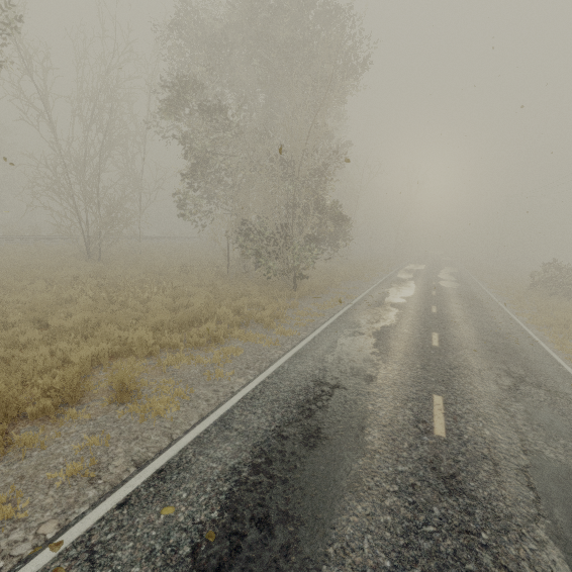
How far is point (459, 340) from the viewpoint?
10.6 meters

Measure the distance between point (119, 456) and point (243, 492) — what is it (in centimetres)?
205

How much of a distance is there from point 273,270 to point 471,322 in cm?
892

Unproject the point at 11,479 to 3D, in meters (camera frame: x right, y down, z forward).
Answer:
(-3.52, 2.49, 4.29)

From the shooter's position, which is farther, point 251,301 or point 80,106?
point 80,106

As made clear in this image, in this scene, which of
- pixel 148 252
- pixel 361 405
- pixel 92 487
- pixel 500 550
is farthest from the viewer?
pixel 148 252

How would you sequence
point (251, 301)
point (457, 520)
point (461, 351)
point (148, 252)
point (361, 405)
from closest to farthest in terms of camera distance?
point (457, 520)
point (361, 405)
point (461, 351)
point (251, 301)
point (148, 252)

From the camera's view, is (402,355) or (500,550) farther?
(402,355)

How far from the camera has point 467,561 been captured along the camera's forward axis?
3.28 meters

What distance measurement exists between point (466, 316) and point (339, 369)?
922cm

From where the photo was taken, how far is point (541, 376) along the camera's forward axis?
8292 millimetres

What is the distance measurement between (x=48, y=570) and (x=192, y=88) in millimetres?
15831

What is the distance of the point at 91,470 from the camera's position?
4.52m

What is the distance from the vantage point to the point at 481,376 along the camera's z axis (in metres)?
7.87

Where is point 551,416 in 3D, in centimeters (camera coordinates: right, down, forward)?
(529, 261, 629)

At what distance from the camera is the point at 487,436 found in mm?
5441

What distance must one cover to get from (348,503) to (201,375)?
4478 mm

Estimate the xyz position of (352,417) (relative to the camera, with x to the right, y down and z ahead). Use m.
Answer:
(1.18, 2.34, 5.71)

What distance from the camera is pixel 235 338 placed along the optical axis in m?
9.92

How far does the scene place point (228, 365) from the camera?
318 inches

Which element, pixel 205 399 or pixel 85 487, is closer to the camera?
pixel 85 487

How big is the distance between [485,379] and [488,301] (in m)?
13.1

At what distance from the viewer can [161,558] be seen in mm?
3208
